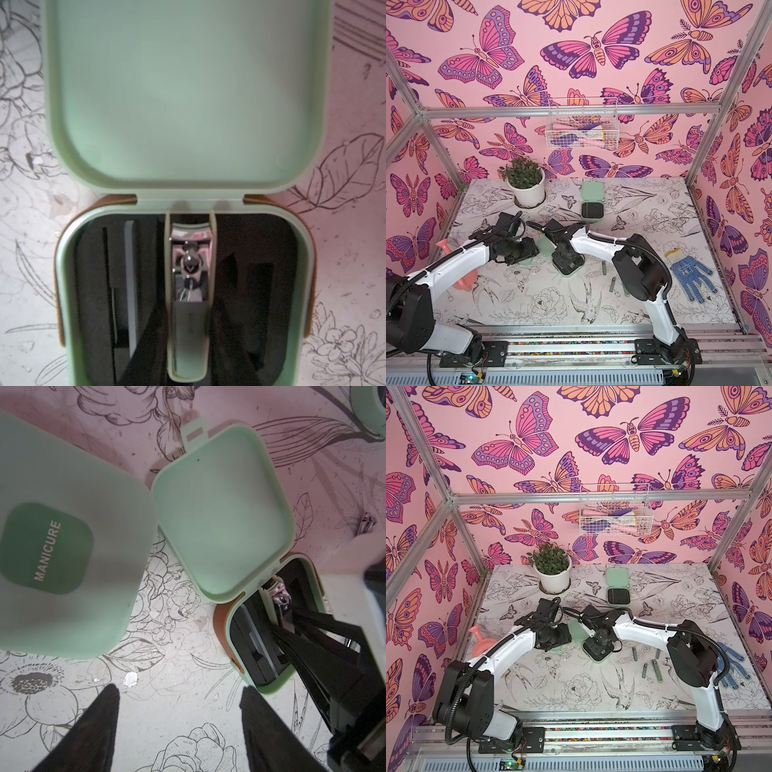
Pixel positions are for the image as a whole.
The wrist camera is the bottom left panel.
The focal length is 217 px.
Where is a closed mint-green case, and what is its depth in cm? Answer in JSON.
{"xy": [27, 536], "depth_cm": 10.9}
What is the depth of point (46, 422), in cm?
12.5
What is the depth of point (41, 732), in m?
0.153
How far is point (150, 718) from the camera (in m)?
0.184
